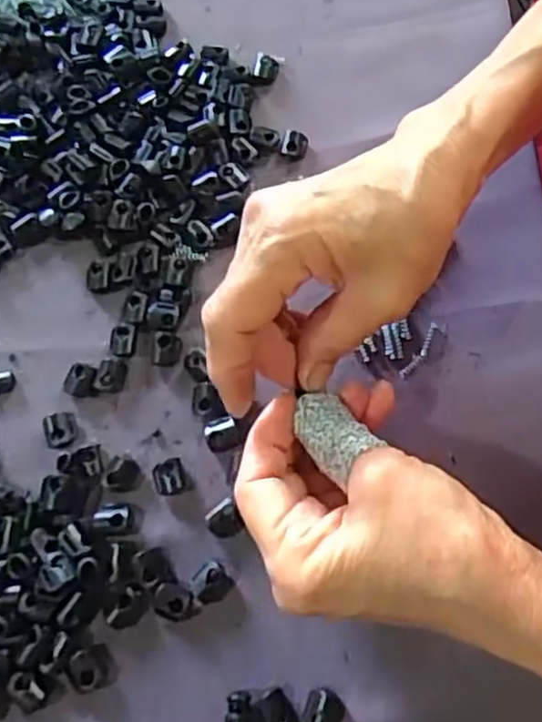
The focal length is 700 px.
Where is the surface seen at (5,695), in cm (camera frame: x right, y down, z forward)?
(-9.8, 12.2, 32.0)

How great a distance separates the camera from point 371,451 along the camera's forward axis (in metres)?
0.26

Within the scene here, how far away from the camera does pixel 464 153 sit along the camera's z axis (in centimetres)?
25.1

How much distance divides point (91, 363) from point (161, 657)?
126 mm

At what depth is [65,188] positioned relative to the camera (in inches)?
13.74

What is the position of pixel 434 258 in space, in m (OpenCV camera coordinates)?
(0.062, -0.040, 0.251)

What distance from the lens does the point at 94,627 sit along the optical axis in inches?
12.77

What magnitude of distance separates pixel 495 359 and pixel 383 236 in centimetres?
11.5

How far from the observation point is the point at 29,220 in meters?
0.35

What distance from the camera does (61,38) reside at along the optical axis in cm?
36.8

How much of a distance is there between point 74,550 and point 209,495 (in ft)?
0.19

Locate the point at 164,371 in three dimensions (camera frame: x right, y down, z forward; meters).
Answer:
(-0.046, 0.000, 0.337)

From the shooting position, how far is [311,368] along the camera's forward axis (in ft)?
0.93

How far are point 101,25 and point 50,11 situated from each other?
0.106ft

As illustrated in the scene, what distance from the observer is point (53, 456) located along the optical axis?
0.34 m

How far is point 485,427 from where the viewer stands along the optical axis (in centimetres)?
32.4
